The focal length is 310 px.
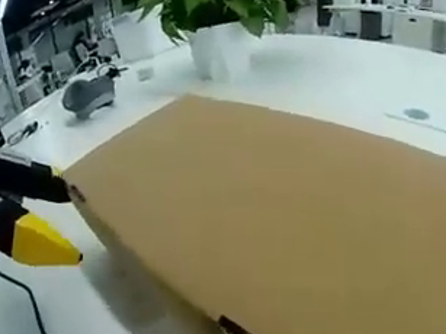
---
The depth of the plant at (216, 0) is 22.2 inches.
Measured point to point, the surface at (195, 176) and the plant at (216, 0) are 20.6 inches apart.
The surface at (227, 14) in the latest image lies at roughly 23.8 inches from the camera.
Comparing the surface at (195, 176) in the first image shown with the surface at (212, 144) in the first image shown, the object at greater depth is the surface at (212, 144) in the first image shown.
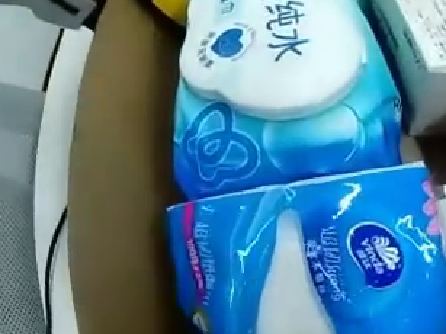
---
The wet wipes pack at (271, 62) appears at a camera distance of 4.1 inches.
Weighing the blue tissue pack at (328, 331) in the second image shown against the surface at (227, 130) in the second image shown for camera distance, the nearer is the blue tissue pack at (328, 331) in the second image shown.
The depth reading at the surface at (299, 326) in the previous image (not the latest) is 3.2 inches.
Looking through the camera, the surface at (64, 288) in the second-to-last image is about 10.1 inches away.
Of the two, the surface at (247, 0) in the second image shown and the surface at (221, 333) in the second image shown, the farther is the surface at (247, 0) in the second image shown.
